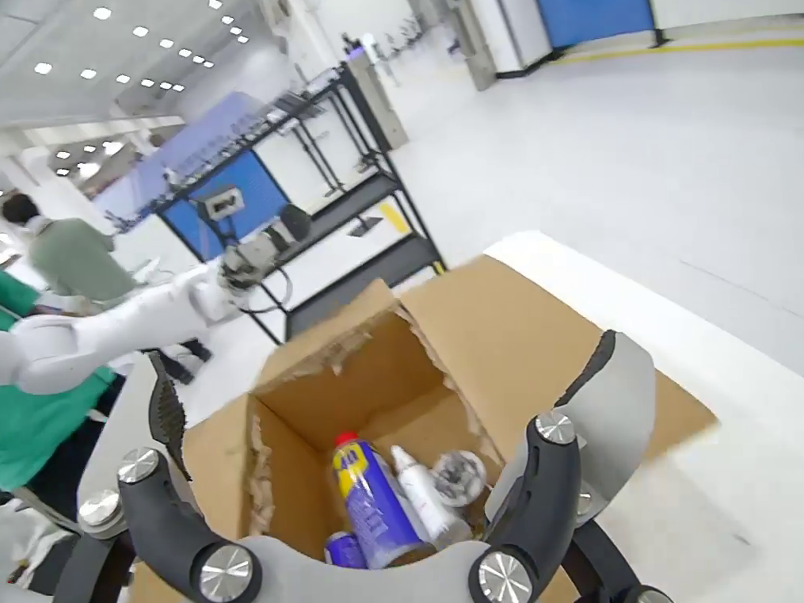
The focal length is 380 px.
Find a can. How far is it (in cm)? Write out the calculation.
Pixel: (369, 498)
Edges: (346, 510), (399, 486)
Span in the image = √((399 − 346)² + (510 − 486)²) = 58 px
Real span ≈ 6.0 cm
Distance from the camera = focal length × real span / span in the image = 380 × 6.0 / 58 = 39.3 cm
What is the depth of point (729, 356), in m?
0.36
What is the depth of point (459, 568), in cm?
6.0
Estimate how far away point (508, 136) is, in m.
2.98
